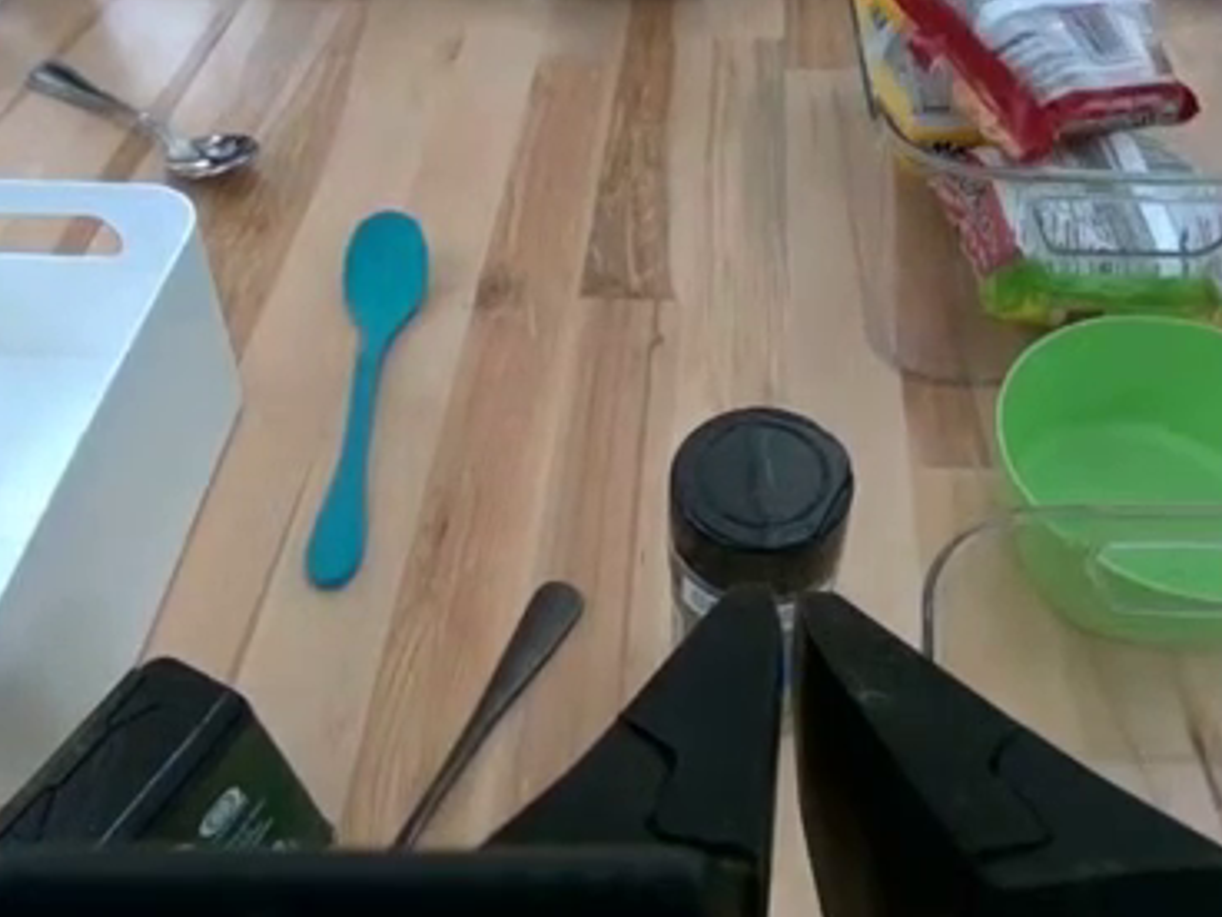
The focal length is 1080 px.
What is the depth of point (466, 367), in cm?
42.9
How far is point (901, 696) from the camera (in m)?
0.077
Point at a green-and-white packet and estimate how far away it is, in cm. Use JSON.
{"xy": [1124, 214], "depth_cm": 38.9}
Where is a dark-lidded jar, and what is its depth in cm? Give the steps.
Pixel: (758, 486)
Opposite edges: (668, 525), (847, 512)
Size in pixels = √((847 - 668)² + (525 - 512)²) = 179 px
Physical size ≈ 4.2 cm
Distance from the camera = focal length · physical size / size in pixels = 1080 · 4.2 / 179 = 25.3 cm
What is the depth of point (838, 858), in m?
0.084
